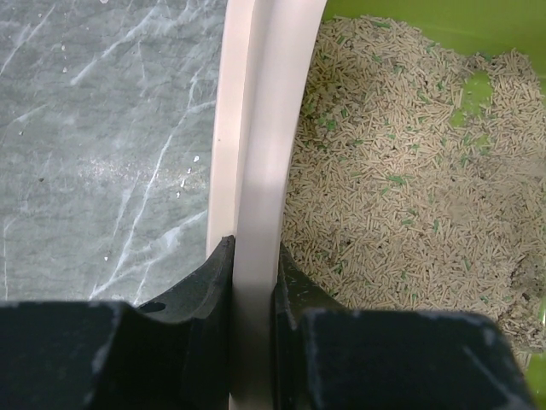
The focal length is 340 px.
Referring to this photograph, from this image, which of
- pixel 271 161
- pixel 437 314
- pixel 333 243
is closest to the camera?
pixel 437 314

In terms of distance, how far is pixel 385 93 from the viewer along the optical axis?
0.785ft

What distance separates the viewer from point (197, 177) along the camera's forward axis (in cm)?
24.3

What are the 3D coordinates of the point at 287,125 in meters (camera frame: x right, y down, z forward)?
(0.004, -0.021, 0.087)

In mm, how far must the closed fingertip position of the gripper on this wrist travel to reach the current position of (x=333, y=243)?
97

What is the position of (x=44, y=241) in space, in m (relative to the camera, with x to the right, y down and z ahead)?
(-0.158, 0.024, 0.230)

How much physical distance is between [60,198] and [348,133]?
0.680ft

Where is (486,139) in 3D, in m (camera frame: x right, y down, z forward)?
(0.162, -0.051, 0.249)

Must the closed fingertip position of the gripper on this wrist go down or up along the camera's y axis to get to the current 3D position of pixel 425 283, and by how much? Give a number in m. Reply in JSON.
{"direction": "down", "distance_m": 0.038}

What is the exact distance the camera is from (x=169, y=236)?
0.786ft

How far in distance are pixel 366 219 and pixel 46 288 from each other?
228 millimetres

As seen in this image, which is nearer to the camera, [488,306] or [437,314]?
[437,314]

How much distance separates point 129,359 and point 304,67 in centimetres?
7.3

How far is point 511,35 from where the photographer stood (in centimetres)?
24.1

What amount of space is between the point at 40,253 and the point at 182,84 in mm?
156

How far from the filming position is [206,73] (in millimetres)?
246

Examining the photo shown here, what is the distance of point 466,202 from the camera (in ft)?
0.812

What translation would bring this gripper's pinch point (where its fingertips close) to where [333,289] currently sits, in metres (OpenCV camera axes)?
(0.049, 0.039, 0.082)

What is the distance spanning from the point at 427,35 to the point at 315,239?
0.561 ft

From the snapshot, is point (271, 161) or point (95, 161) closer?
point (271, 161)

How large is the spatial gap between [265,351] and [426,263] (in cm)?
18.3

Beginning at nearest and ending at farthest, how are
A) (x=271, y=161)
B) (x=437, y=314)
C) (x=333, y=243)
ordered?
(x=437, y=314) < (x=271, y=161) < (x=333, y=243)

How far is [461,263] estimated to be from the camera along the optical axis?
0.808ft

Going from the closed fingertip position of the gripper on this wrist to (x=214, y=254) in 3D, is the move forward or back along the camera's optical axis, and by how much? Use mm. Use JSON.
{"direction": "back", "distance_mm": 30}

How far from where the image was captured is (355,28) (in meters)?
0.233

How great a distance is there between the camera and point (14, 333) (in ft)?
0.104

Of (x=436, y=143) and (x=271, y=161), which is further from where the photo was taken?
(x=436, y=143)
